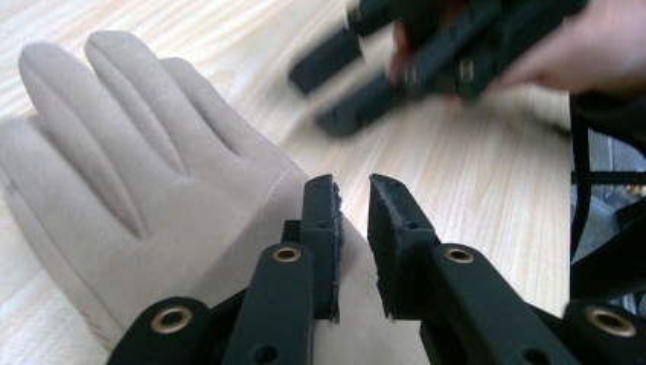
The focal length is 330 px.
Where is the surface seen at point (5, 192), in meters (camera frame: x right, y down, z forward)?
(-0.113, 0.003, 0.117)

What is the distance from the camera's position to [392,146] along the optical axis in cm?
20.9

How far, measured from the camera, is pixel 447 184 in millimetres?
207

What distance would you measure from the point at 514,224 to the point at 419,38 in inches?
5.02

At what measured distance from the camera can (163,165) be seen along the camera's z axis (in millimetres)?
155

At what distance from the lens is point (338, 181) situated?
0.184 metres

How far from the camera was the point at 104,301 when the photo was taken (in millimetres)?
104

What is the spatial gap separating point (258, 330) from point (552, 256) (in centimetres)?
21.7

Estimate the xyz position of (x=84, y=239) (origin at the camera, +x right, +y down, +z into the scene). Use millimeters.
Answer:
(-83, 20, 114)

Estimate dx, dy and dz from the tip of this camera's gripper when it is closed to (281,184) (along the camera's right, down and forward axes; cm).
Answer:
(-3.1, -0.6, 5.6)

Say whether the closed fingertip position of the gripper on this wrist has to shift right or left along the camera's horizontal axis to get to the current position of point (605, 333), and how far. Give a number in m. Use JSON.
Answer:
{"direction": "right", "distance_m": 0.034}

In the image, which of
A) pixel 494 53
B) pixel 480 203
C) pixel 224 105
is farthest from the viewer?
pixel 480 203

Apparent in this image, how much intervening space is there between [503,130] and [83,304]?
270mm

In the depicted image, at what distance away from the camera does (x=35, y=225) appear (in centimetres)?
11.2

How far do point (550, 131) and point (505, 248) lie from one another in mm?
133

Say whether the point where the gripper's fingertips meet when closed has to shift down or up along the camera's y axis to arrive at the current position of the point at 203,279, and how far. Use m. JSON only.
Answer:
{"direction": "down", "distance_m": 0.029}

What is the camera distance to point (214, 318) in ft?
0.197

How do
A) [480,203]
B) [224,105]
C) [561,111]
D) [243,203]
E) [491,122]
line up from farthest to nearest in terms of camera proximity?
[561,111] > [491,122] > [480,203] > [224,105] > [243,203]

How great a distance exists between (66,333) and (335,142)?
150 mm

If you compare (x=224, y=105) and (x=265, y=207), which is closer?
(x=265, y=207)

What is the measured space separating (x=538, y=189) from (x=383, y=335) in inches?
6.58

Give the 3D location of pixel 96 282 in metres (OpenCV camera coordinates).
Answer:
(-0.074, 0.032, 0.107)

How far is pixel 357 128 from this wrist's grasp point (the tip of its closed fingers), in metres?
0.060

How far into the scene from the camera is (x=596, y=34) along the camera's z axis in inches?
6.60

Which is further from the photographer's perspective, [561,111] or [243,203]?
[561,111]

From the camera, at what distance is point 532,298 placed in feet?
0.603
